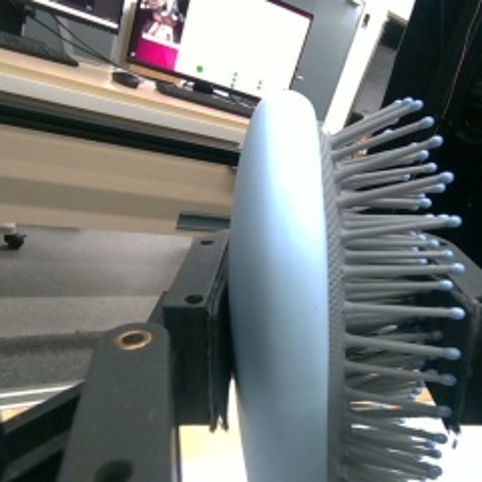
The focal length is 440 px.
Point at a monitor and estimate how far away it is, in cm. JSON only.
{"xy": [225, 45], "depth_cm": 155.3}
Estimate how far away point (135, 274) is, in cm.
179.6
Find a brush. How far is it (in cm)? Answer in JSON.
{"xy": [342, 266], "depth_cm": 8.5}
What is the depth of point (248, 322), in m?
0.077
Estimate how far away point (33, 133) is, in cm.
111.4
